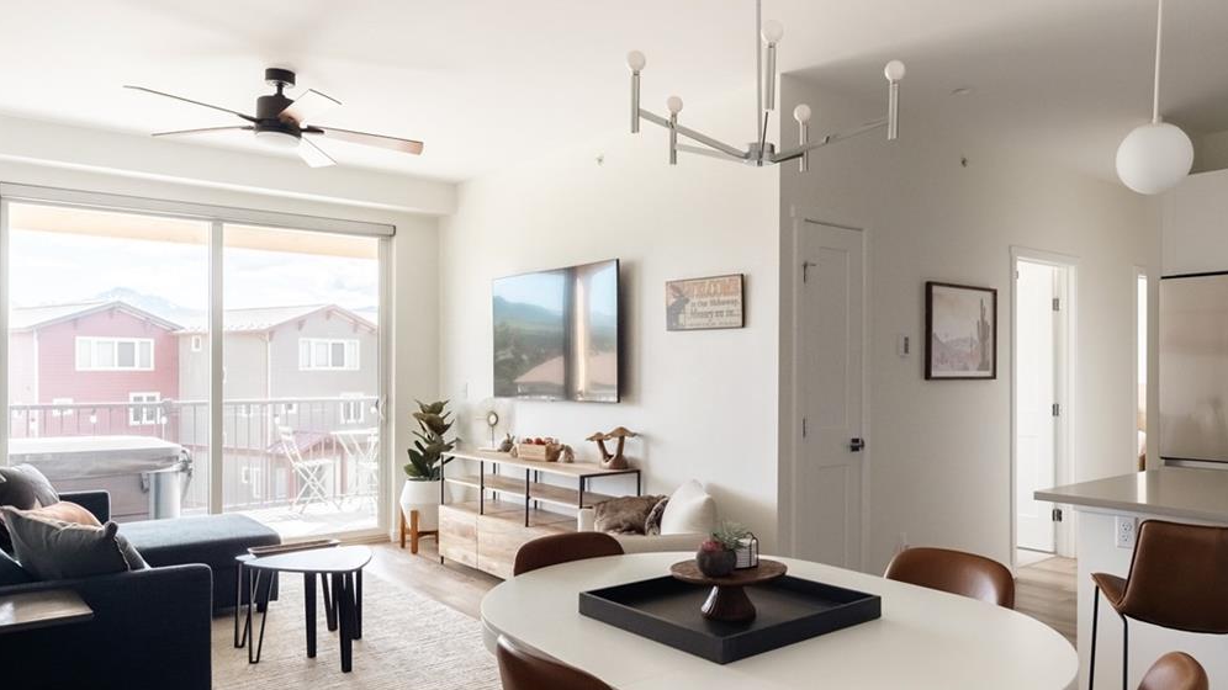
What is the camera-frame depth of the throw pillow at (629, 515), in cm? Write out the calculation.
Edges: (592, 512), (662, 515)
True size across the line of sight ~ 36.9 cm
Size in the image = sqrt((662 - 592)**2 + (515 - 512)**2) = 70 px
Focal length ~ 920 px
Distance = focal length * true size / size in the image = 920 * 36.9 / 70 = 485.0 cm
